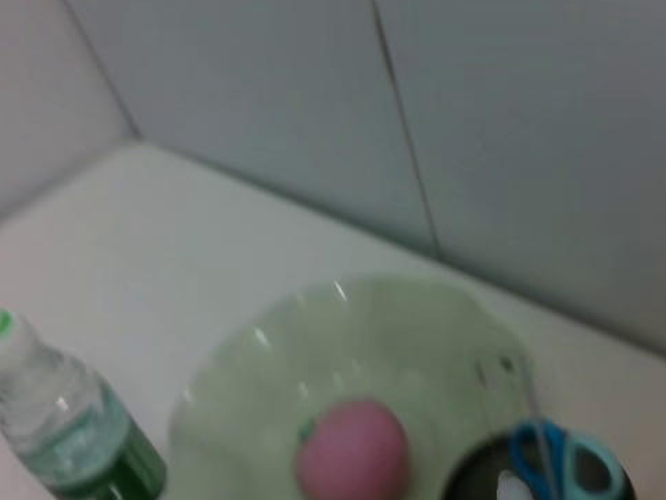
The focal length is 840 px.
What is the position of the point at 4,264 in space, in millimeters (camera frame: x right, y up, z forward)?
(-297, -13, 790)

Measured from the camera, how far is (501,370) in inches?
14.24

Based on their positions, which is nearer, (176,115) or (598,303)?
(598,303)

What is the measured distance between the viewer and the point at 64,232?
0.805 m

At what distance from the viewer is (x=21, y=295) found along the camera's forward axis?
0.746 m

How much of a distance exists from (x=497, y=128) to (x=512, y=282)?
138 millimetres

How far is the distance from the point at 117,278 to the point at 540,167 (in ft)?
1.281

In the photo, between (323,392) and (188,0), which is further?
(188,0)

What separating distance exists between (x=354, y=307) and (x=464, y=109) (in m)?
0.148

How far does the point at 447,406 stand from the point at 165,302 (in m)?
0.269

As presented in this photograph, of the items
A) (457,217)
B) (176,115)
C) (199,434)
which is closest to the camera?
(199,434)

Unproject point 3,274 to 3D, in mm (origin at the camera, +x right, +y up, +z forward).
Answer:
(-294, -22, 778)

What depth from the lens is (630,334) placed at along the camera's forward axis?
54.0 cm

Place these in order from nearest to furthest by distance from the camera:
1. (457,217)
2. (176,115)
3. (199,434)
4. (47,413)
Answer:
(47,413) < (199,434) < (457,217) < (176,115)

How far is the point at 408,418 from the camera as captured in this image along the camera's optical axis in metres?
0.529

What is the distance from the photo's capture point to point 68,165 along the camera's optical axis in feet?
2.902

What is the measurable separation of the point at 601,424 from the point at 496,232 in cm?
15.0

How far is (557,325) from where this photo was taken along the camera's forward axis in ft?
1.829

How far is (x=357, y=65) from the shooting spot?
56.3 centimetres

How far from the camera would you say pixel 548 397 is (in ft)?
1.692

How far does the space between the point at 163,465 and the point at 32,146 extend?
1.493ft

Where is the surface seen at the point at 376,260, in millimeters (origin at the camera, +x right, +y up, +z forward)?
(34, -8, 656)
